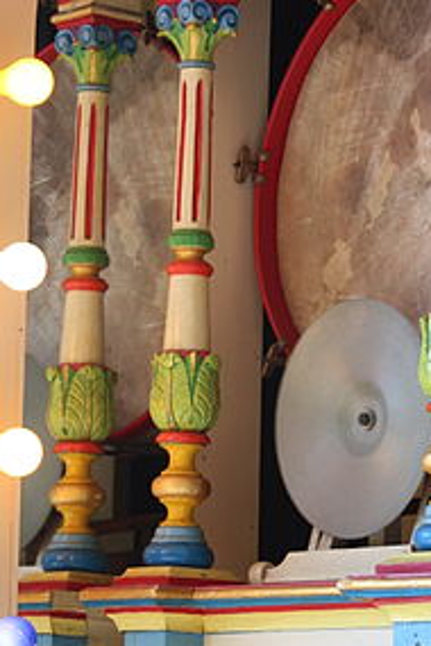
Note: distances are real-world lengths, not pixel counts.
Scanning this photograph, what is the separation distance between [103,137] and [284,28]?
23.3 inches

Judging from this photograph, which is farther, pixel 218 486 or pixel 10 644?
pixel 218 486

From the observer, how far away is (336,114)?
770 cm

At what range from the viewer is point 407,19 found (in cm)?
755

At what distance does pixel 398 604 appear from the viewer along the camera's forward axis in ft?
21.4

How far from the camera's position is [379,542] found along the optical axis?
25.0 ft

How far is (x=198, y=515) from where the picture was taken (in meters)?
7.78

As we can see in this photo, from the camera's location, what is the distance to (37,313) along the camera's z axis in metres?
8.23

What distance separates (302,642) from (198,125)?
1.14 m

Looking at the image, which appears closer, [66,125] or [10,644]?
[10,644]

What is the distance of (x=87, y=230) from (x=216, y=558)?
0.75 meters

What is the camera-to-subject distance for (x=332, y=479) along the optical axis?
7.39 metres

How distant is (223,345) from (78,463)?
0.45 meters

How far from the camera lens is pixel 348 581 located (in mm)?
6668

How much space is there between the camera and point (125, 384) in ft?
26.3

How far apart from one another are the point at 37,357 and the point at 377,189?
41.7 inches

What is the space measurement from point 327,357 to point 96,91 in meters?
0.85

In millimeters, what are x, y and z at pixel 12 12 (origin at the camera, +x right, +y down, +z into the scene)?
(-389, -596, 7023)

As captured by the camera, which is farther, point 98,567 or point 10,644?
point 98,567

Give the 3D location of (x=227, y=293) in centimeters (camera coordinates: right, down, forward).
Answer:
(3, -6, 786)

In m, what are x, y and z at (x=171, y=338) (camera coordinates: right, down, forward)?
(-0.09, 0.03, 7.41)
